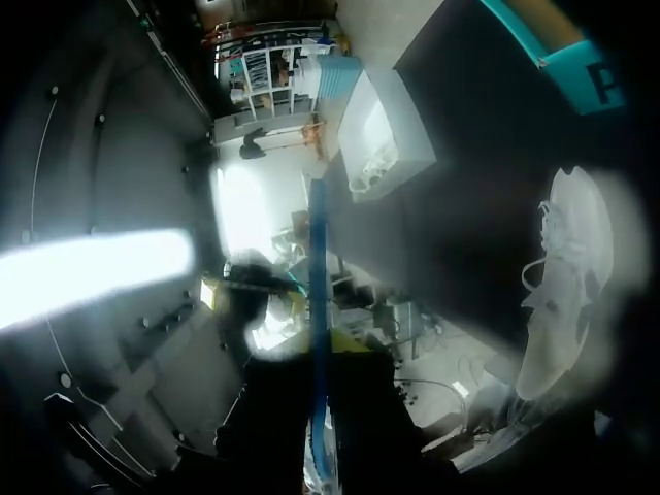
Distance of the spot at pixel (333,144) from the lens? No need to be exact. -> Approximately 3.9 m
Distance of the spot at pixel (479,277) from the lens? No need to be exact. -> Approximately 0.4 m
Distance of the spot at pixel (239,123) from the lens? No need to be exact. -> Approximately 4.4 m
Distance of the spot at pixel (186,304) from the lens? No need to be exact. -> Approximately 3.4 m
